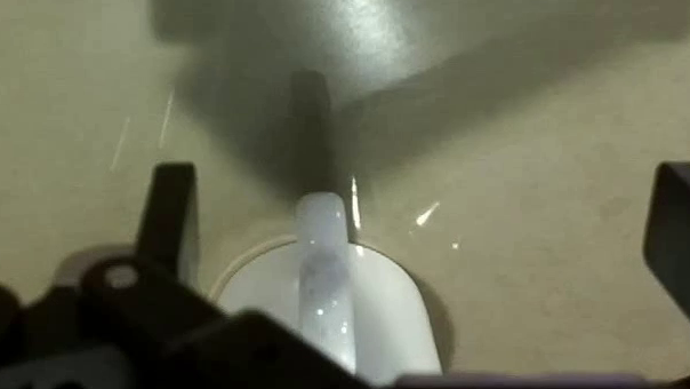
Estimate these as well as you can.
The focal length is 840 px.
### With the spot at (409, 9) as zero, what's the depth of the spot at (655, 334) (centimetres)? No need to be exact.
approximately 8 centimeters

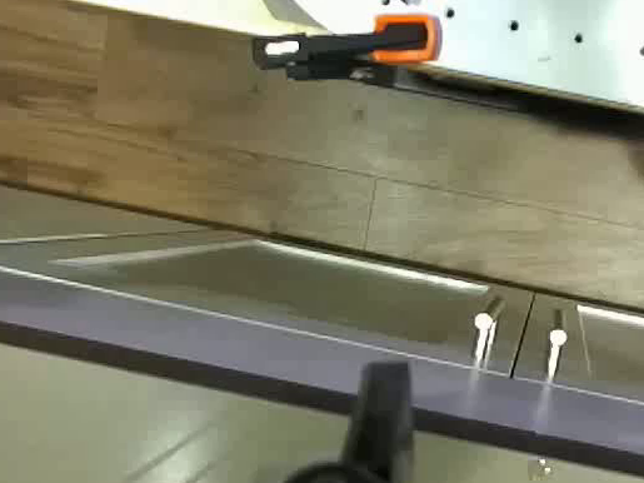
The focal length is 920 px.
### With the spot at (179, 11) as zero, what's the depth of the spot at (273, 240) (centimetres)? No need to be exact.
approximately 66 centimeters

